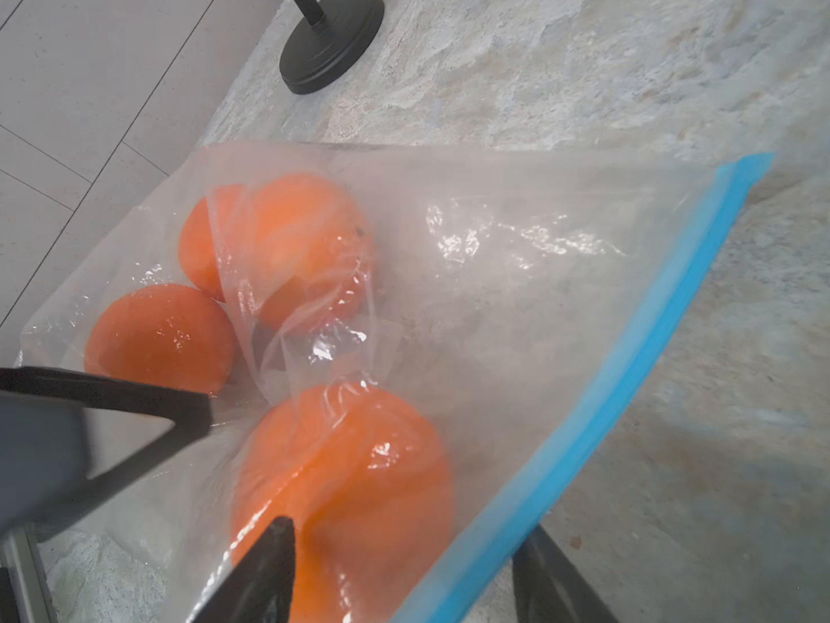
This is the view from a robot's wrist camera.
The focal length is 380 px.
For alignment with the bag at pixel <454, 298>, what lateral step should the arm take? Tell me briefly.
Answer:
Best guess: 1 inch to the right.
Align with the orange at pixel <161, 338>: left or right? Tell me briefly.
Answer:
Left, that's it.
How much approach distance remains between the fingertips and the orange at pixel <161, 338>? Tell me briefly.
Answer:
Around 4 inches forward.
Along the gripper's pointing direction, would the bag at pixel <454, 298> lie beyond a 1.9 inches advance? (yes/no)
Answer:
Yes
